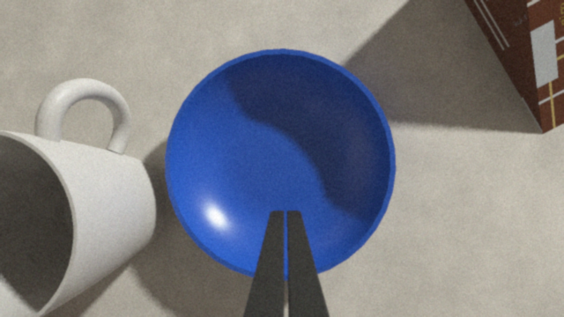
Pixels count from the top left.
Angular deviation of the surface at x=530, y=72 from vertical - 0 deg
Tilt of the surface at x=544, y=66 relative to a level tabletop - 30 deg
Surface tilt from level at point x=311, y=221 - 24 deg
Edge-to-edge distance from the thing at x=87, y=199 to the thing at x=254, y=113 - 1 cm
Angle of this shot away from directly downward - 5 deg
